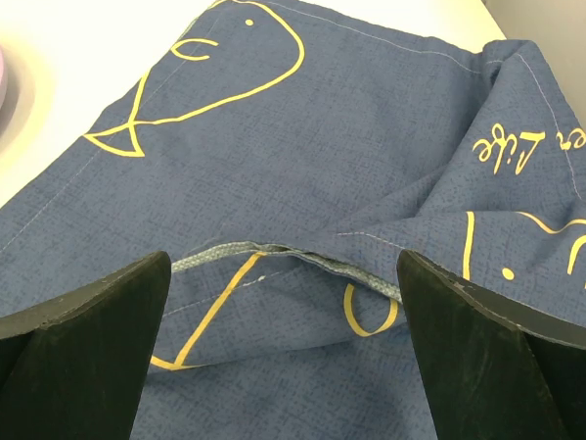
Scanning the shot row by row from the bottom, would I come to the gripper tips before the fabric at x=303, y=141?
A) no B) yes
B)
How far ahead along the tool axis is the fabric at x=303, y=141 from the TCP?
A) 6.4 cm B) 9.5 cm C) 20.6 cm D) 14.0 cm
D)
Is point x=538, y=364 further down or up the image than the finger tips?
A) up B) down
B)
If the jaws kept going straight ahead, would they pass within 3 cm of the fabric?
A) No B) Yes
A)
